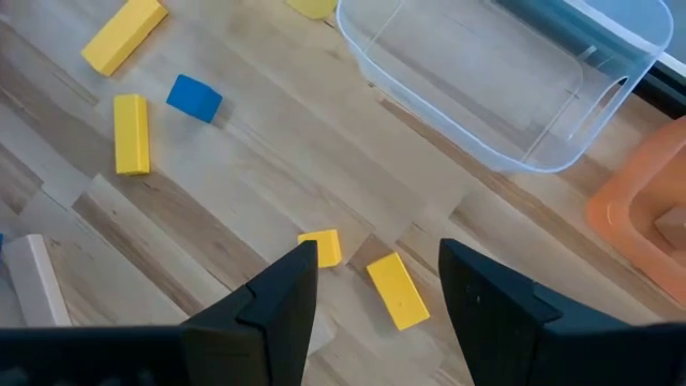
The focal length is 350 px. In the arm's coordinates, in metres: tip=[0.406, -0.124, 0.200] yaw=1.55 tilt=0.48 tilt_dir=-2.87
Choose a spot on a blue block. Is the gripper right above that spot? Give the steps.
Blue block: at (194, 98)
Going straight down, the gripper lands at: (396, 237)
Error right in the image ≈ -0.178 m
Error up in the image ≈ 0.124 m
Image right, in the arm's axes = (cos(yaw), sin(yaw)) = (cos(1.55), sin(1.55)) = (0.021, 1.000)
Image up, in the arm's axes = (-sin(yaw), cos(yaw)) = (-1.000, 0.021)
Move = error right · image right + error up · image up = -0.178 · (0.021, 1.000) + 0.124 · (-1.000, 0.021) = (-0.128, -0.175) m
New position = tip + move = (0.406, -0.124) + (-0.128, -0.175) = (0.278, -0.299) m
Distance to move = √((-0.128)² + (-0.175)²) = 0.217 m
Lined up (within 0.02 m)? 0.217 ≥ 0.02, so no
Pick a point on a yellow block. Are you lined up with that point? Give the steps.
Yellow block: at (387, 269)
Going straight down, the gripper lands at: (396, 237)
Error right in the image ≈ -0.007 m
Error up in the image ≈ -0.027 m
Image right, in the arm's axes = (cos(yaw), sin(yaw)) = (cos(1.55), sin(1.55)) = (0.021, 1.000)
Image up, in the arm's axes = (-sin(yaw), cos(yaw)) = (-1.000, 0.021)
Move = error right · image right + error up · image up = -0.007 · (0.021, 1.000) + (-0.027) · (-1.000, 0.021) = (0.027, -0.008) m
New position = tip + move = (0.406, -0.124) + (0.027, -0.008) = (0.433, -0.132) m
Distance to move = √(0.027² + (-0.008)²) = 0.028 m
Lined up (within 0.02 m)? 0.028 ≥ 0.02, so no
